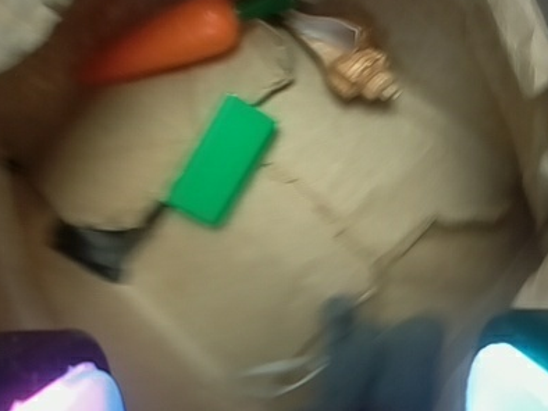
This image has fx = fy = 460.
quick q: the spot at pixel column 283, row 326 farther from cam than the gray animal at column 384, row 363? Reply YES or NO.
YES
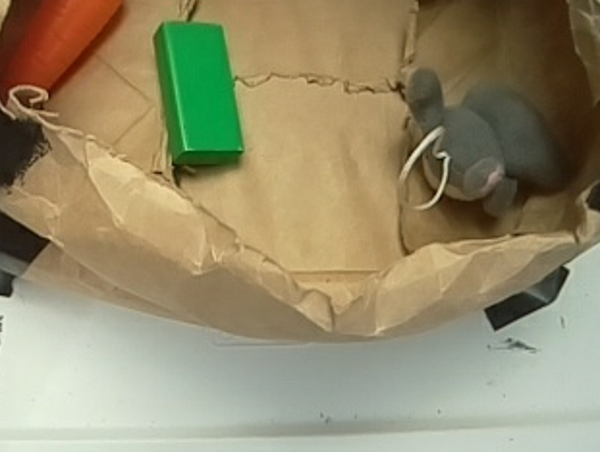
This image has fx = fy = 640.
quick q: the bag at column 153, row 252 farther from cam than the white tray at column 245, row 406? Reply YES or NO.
NO
